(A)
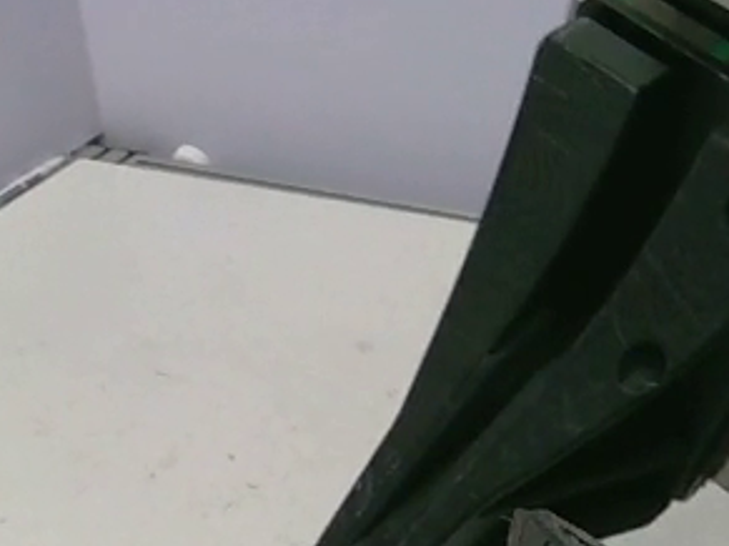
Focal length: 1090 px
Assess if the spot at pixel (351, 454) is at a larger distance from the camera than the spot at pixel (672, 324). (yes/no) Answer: yes
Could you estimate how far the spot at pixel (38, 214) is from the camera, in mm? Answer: 906
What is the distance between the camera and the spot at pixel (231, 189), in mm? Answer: 922
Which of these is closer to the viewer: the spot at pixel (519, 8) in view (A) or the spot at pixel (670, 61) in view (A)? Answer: spot at pixel (670, 61) in view (A)
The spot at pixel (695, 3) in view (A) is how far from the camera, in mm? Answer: 201
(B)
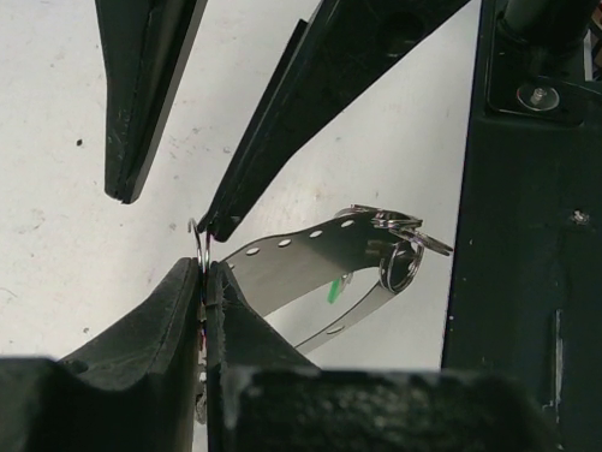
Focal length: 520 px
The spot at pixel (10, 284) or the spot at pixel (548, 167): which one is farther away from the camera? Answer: spot at pixel (548, 167)
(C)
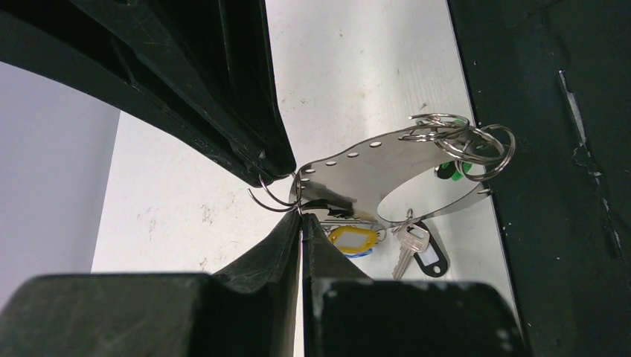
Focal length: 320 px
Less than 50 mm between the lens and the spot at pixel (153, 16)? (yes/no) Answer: no
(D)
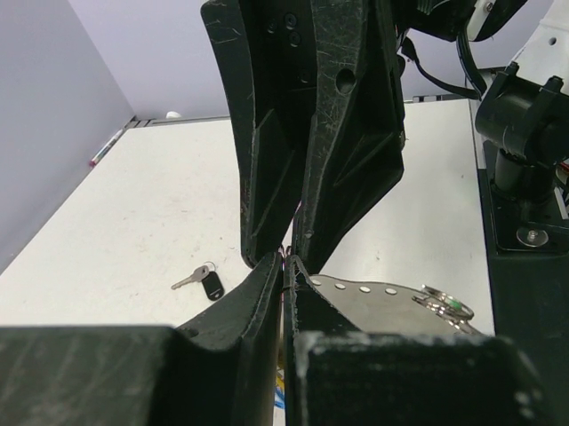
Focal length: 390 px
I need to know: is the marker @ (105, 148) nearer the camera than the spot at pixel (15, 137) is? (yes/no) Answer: no
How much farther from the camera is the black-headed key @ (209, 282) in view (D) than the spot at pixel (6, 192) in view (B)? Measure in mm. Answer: 102
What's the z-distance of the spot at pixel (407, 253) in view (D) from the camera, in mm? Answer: 444
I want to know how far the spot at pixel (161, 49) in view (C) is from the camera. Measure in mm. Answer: 93
